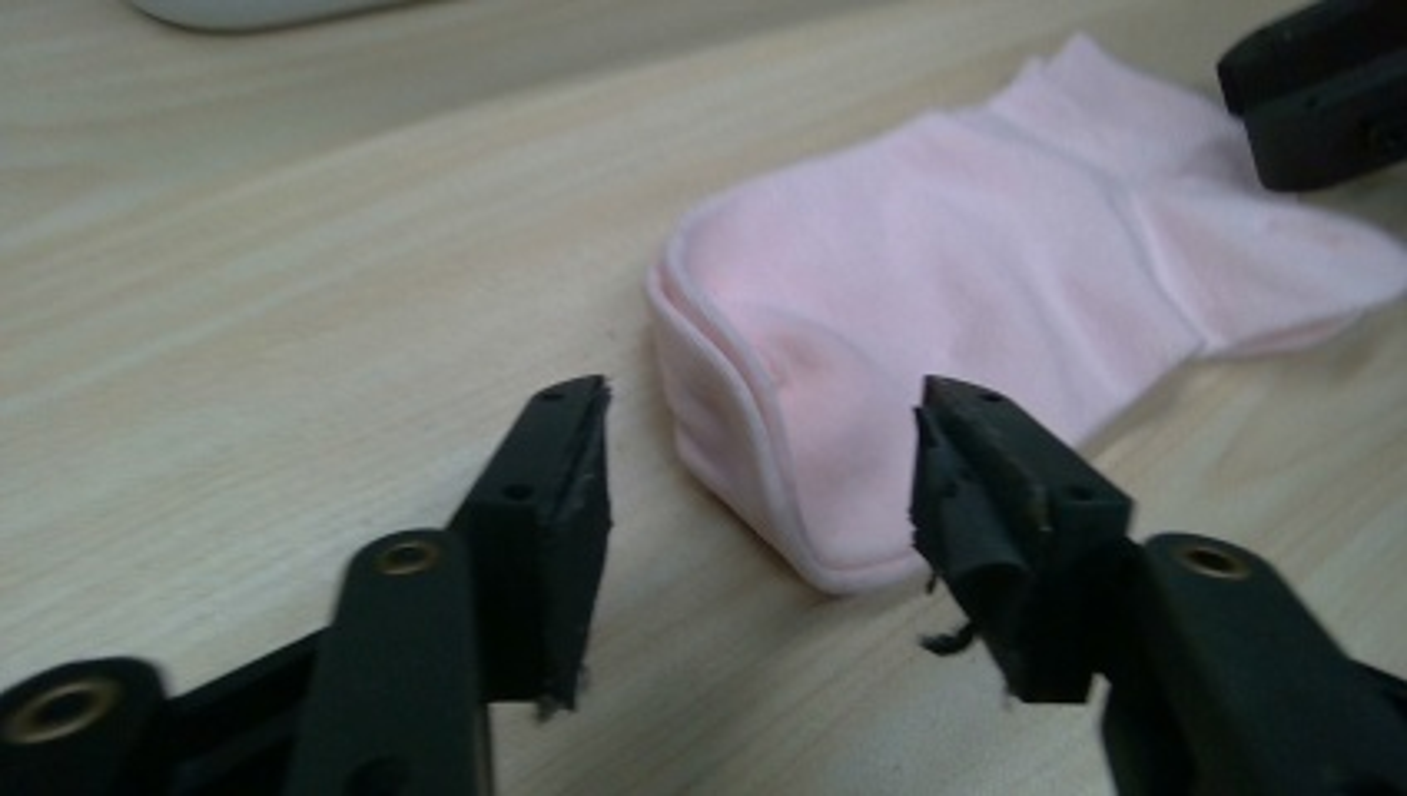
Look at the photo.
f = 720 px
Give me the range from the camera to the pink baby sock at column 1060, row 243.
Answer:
6.4 inches.
